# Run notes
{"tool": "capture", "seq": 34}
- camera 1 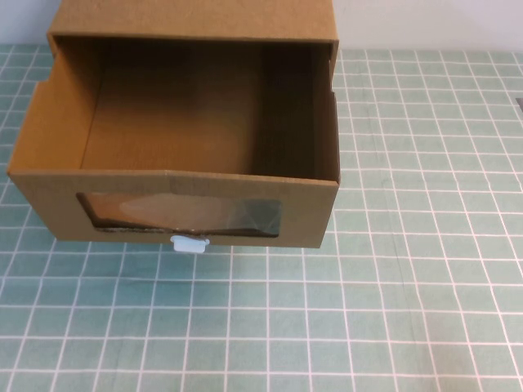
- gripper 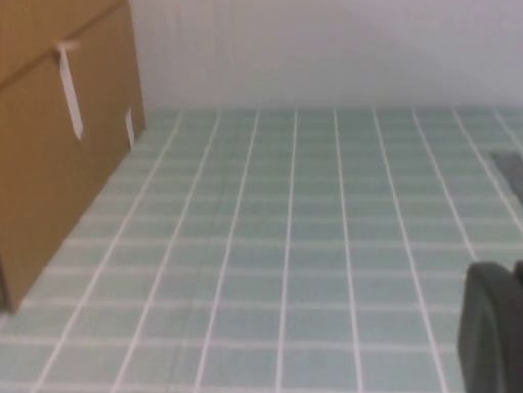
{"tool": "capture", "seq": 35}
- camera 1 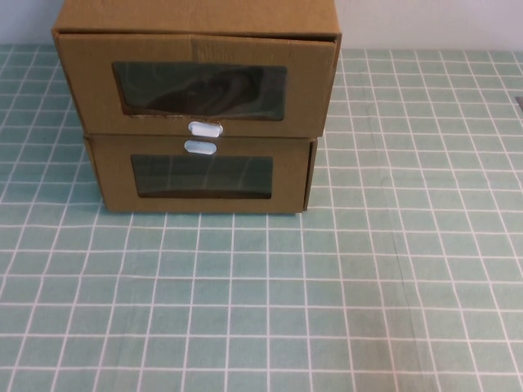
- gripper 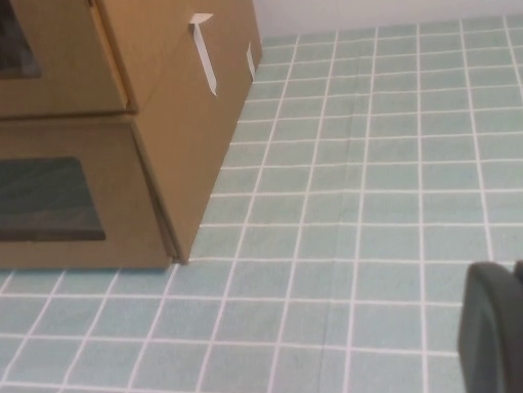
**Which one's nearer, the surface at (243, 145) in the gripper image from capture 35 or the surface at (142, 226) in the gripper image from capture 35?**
The surface at (142, 226) in the gripper image from capture 35.

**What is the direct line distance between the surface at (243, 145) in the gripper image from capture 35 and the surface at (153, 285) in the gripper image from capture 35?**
185 mm.

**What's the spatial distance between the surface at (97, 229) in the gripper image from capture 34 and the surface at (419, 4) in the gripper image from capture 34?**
440 mm.

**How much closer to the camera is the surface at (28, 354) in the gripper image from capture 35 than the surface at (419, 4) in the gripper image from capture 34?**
256 mm.

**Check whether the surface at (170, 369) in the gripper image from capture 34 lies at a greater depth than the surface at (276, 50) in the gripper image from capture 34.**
Nope.

